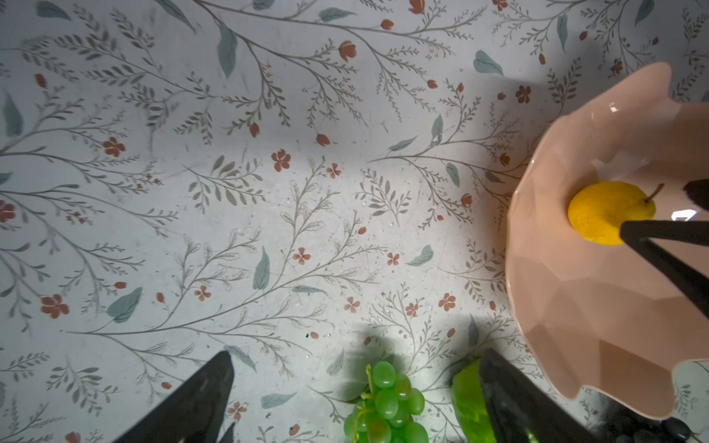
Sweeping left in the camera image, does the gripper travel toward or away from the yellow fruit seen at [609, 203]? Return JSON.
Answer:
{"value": "away from"}
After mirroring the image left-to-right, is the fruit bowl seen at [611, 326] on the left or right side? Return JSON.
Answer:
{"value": "left"}
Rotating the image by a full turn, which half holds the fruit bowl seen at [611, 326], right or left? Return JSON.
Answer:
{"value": "right"}
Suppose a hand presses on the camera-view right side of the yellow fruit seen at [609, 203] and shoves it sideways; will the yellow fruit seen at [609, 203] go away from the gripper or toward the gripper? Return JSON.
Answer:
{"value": "toward the gripper"}
